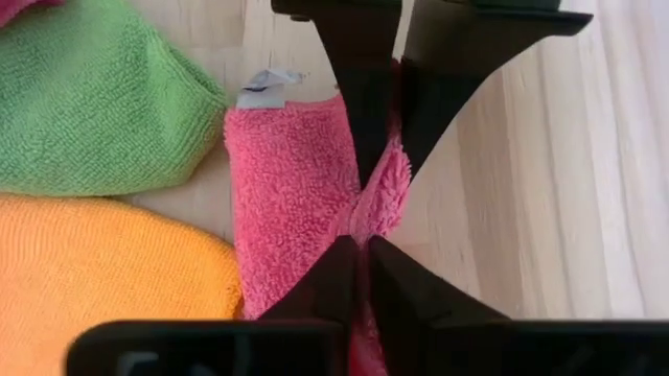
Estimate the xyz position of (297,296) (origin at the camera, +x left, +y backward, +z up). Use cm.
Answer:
(0.7, -6.6, -2.1)

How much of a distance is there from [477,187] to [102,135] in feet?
0.572

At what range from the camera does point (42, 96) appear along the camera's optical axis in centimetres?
13.8

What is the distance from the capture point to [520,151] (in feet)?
0.578

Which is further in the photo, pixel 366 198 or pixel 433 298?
pixel 366 198

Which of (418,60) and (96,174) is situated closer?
(418,60)

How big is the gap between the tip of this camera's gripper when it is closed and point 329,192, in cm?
3.0

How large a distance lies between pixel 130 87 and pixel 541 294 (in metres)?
0.216

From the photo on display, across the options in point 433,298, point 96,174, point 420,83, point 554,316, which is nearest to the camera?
point 433,298

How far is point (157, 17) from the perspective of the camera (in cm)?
17.4

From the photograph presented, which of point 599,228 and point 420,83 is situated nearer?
point 420,83

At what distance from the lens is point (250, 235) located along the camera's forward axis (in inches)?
5.09

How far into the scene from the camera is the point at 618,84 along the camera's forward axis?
184 millimetres

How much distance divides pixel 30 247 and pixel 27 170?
39 millimetres

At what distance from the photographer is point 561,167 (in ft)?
0.579

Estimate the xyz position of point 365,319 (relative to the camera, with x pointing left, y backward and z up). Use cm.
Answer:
(-0.9, -9.3, -3.6)

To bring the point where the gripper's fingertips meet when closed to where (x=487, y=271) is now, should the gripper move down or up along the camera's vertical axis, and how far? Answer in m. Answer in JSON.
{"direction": "down", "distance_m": 0.022}

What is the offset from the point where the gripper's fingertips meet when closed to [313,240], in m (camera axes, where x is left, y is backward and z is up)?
(0.018, -0.017, -0.001)

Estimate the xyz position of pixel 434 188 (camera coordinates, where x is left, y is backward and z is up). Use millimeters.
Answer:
(-51, -171, 0)

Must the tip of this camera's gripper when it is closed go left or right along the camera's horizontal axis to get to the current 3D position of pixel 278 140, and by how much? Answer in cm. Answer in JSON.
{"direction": "left", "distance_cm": 3.2}

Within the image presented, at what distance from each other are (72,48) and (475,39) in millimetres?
161

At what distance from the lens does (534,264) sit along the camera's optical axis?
170 mm

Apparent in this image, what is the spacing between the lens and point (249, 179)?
0.132 m

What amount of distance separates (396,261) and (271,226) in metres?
0.058

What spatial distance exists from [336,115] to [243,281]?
0.243 feet

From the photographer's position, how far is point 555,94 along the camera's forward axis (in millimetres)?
181

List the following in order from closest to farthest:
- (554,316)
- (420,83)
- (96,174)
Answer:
(420,83) → (96,174) → (554,316)
